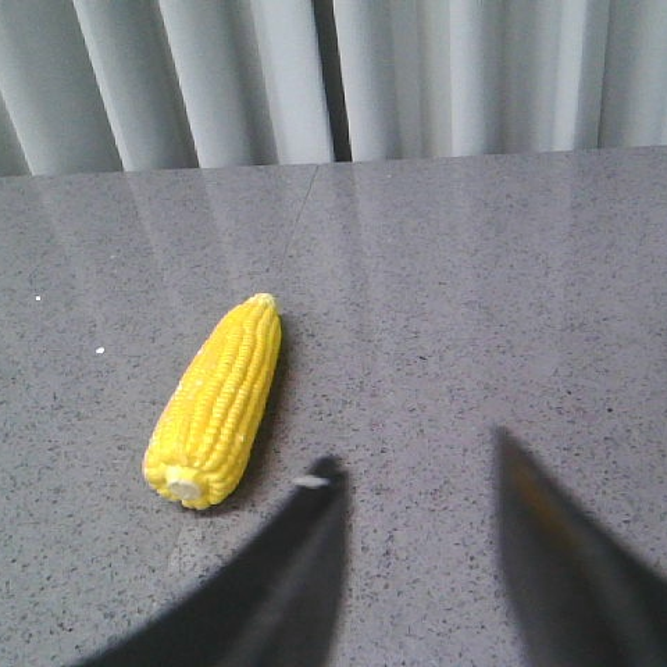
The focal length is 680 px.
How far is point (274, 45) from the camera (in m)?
0.702
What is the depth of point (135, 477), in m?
0.385
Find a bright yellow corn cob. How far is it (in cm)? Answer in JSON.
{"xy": [204, 431], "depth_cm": 35.0}
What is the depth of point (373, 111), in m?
0.746
